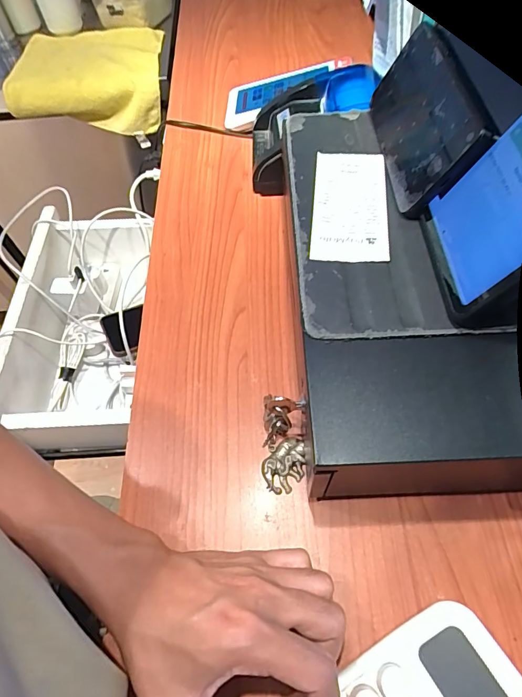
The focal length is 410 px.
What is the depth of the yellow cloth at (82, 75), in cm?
84.3
